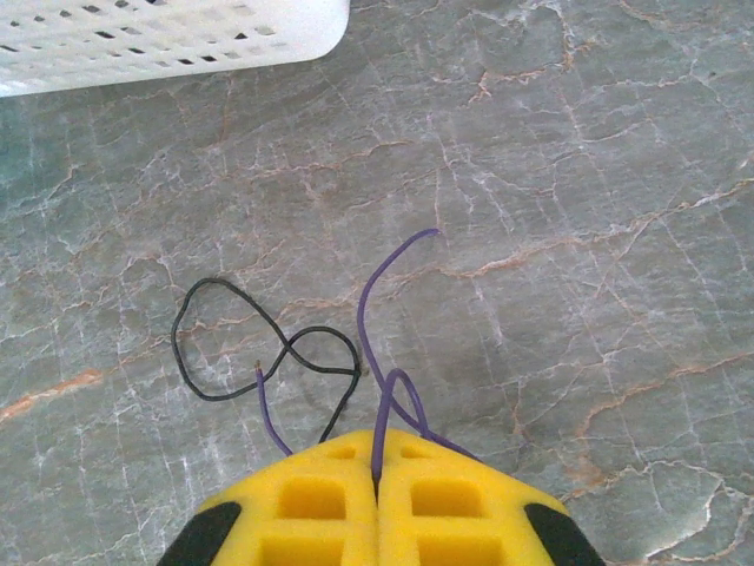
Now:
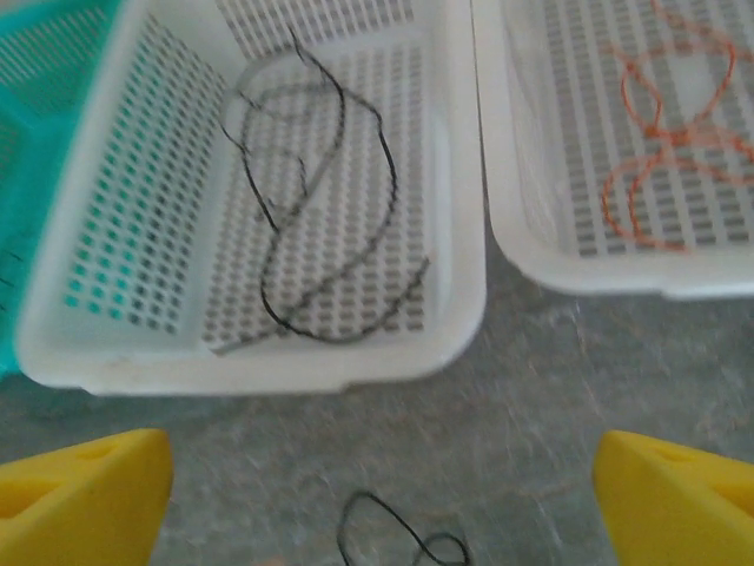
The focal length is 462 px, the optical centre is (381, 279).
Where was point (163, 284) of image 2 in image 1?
out of view
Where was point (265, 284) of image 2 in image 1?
out of view
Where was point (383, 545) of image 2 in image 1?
[239, 350]
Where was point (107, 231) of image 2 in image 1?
out of view
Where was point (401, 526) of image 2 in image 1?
[267, 324]
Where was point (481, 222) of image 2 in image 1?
out of view
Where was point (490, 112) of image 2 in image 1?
out of view
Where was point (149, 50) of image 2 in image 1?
out of view
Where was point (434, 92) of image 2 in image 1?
out of view
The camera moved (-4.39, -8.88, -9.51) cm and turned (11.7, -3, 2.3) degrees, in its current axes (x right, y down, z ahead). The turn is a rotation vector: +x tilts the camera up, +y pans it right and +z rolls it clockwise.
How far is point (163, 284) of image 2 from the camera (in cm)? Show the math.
In image 1: out of view, so can't triangulate
Depth ~ 33.8 cm
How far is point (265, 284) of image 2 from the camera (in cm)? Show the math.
In image 1: out of view, so can't triangulate
Depth ~ 34.3 cm
